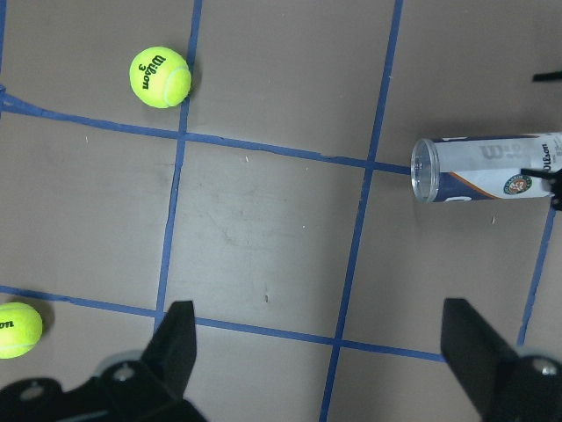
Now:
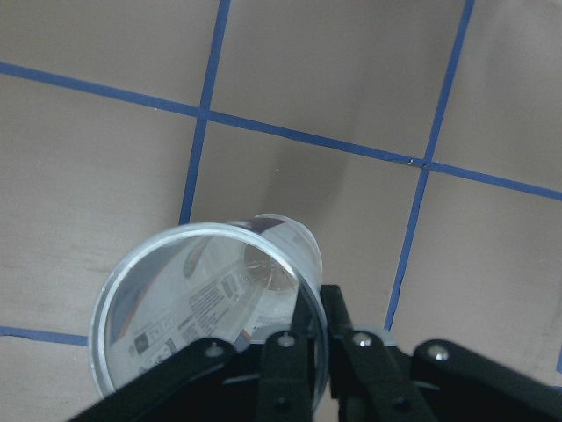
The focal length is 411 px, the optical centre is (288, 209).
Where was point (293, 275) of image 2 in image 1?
moved
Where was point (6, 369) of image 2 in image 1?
[270, 160]
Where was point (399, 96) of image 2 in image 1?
out of view
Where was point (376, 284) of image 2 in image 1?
out of view
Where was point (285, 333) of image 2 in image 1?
on the gripper
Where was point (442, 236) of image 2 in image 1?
out of view
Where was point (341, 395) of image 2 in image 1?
on the gripper
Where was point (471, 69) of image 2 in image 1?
out of view
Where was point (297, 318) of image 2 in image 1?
on the gripper
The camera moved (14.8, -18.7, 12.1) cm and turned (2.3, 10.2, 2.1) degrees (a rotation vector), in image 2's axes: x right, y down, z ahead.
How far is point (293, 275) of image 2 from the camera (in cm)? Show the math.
In image 1: it moved, so can't triangulate
Depth by eye ≈ 14.7 cm
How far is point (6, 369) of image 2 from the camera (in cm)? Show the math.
In image 1: (270, 160)
Lens distortion: small
Corrected for the turn = (270, 160) rotated by (-2.3, -10.2, -2.1) degrees = (194, 178)
Shift in y = 178 - 369 = -191 px
Pixels from centre = 178 - 209 = -31 px
Depth = (focal length · move down - pixels from centre · move ahead) / shift = (411 · (-18.7) - (-31) · 12.1) / (-191) = (-7685.7 - (-375.1)) / (-191) = -7310.6 / (-191) = 38.3 cm
